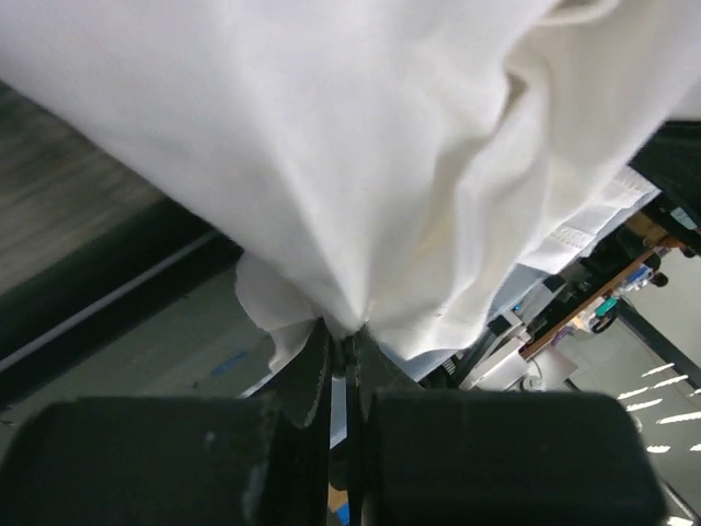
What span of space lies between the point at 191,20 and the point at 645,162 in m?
0.14

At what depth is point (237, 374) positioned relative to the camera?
198mm

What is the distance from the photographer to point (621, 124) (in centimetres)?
11.3

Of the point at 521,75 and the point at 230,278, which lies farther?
the point at 230,278

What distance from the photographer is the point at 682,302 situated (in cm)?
294.2

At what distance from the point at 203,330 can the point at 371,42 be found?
4.45 inches

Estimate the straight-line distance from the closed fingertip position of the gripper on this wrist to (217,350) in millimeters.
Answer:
57

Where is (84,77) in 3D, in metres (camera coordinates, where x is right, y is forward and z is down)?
(-0.042, 0.067, -0.030)

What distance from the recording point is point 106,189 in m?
0.09

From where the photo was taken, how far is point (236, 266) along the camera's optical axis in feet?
0.46

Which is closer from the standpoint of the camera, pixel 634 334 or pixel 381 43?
pixel 381 43

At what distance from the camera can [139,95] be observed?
0.07 meters

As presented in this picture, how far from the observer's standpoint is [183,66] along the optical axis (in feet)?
0.23

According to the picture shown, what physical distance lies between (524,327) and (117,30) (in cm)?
79.1

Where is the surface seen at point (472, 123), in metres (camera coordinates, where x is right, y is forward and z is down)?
(0.030, 0.107, -0.035)

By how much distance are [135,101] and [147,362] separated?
0.10 m

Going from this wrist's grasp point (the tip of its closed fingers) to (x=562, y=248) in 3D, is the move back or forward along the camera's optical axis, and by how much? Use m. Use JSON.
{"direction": "forward", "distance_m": 0.026}

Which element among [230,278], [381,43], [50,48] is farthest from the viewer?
[230,278]

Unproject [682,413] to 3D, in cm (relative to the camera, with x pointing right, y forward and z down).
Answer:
(232.5, 298.3, 104.0)

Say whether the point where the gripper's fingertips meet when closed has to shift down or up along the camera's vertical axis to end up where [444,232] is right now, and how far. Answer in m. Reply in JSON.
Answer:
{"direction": "up", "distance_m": 0.028}

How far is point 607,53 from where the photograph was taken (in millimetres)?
104

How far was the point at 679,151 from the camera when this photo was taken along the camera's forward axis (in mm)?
125

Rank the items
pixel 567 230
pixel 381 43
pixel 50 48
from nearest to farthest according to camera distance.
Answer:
pixel 50 48, pixel 381 43, pixel 567 230

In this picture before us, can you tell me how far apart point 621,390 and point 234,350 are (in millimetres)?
3470

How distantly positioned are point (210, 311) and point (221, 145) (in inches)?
3.23

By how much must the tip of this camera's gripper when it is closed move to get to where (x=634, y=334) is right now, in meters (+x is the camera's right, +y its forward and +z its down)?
(1.942, 2.764, 0.456)

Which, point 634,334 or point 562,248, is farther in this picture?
point 634,334
